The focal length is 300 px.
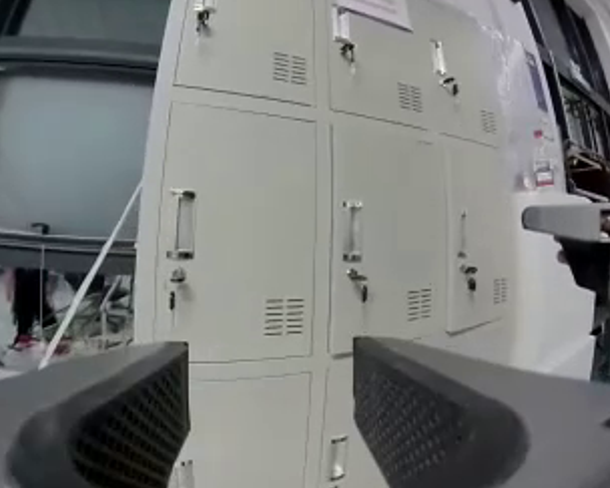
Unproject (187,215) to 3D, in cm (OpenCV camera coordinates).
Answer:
(-18.0, -4.0, 44.1)

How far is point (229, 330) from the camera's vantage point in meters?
0.47

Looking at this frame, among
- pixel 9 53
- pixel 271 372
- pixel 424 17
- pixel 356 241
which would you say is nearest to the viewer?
pixel 271 372

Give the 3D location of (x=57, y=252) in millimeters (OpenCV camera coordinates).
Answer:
(-896, 64, 904)

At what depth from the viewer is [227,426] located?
0.47 m

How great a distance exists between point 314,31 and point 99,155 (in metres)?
0.98

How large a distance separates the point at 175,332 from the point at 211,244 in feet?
0.48

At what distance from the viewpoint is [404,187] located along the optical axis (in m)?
0.61

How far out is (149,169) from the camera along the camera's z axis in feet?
1.36

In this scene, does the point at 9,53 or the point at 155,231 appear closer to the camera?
the point at 155,231

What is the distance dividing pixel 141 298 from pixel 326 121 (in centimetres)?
44.0

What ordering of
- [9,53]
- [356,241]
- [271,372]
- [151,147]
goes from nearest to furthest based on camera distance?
[151,147], [271,372], [356,241], [9,53]

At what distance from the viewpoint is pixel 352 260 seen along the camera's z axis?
55.8cm

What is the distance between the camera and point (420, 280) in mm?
625

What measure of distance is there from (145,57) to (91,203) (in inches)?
25.59

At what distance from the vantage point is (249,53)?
472 mm

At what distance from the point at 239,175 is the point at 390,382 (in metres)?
0.42

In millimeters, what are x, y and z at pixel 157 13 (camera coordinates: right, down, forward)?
(-724, -1137, 1117)

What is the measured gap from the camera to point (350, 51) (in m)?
0.56

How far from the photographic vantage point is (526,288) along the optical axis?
2.510ft

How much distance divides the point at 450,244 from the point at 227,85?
571mm

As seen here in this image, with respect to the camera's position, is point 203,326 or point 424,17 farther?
point 424,17

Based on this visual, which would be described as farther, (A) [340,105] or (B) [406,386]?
(A) [340,105]
